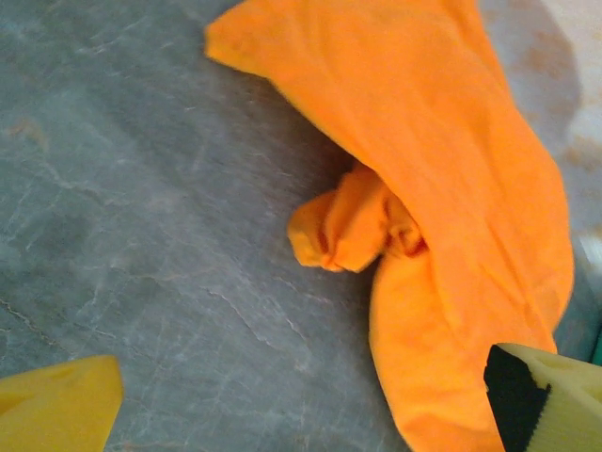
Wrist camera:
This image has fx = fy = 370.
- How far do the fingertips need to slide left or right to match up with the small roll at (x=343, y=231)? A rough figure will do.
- Right by 3 centimeters
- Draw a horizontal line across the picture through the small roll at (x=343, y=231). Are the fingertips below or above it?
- Below
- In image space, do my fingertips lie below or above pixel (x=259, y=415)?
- Above
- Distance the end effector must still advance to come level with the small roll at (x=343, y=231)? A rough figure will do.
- Roughly 15 centimeters
